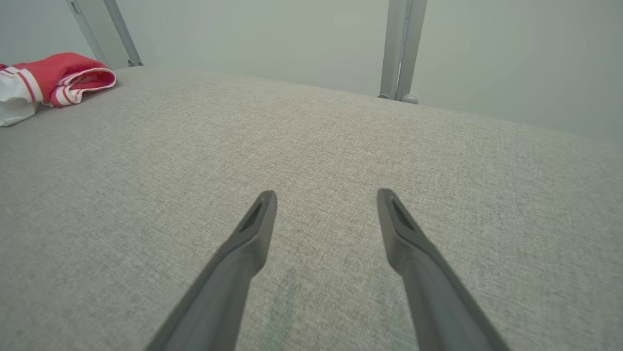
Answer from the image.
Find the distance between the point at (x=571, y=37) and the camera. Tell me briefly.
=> Maybe 408 millimetres.
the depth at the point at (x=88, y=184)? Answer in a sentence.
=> I'd estimate 204 millimetres.
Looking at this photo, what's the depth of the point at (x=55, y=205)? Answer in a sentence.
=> It's roughly 190 millimetres from the lens.
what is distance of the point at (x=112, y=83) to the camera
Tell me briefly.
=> Looks like 385 millimetres.
